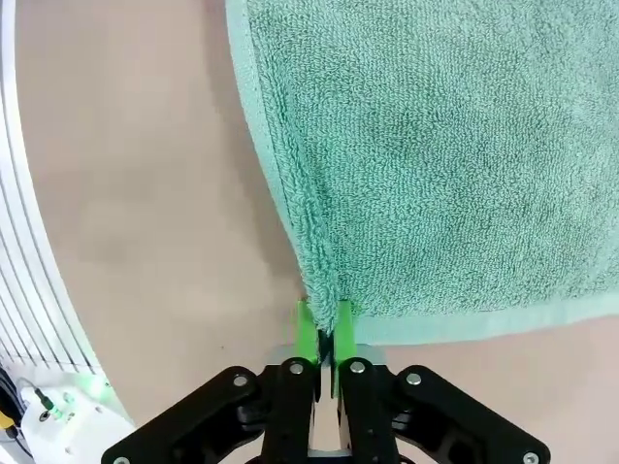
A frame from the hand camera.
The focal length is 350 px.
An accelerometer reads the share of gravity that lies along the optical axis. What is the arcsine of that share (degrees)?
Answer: 68
